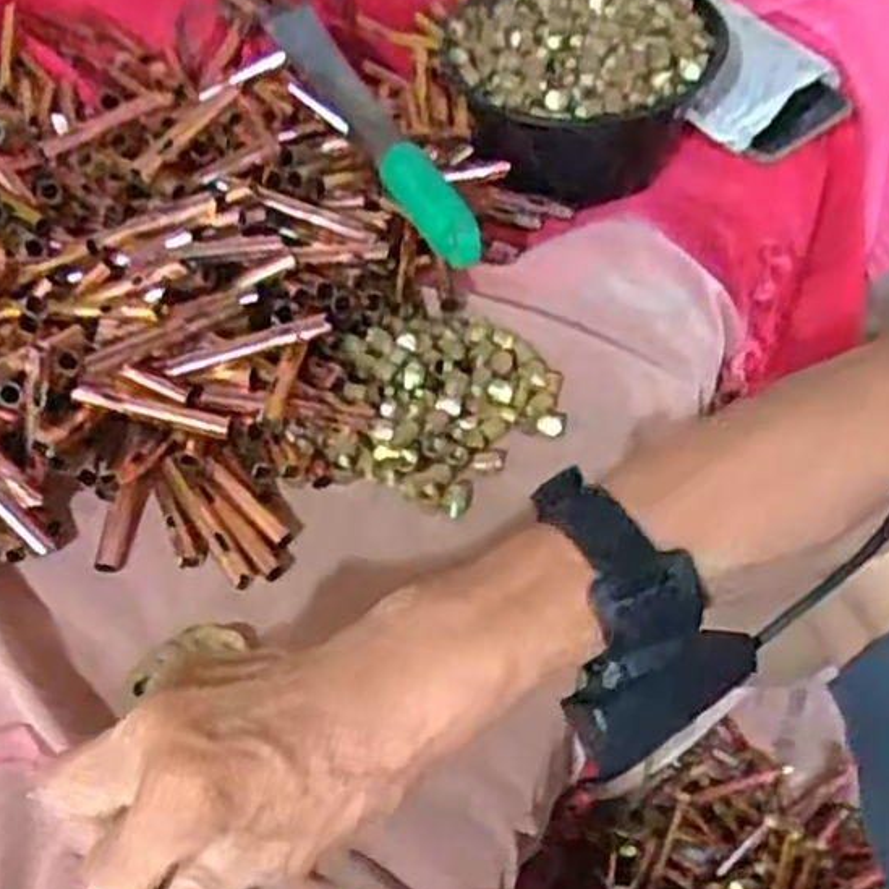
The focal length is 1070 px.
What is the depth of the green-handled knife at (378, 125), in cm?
61.9
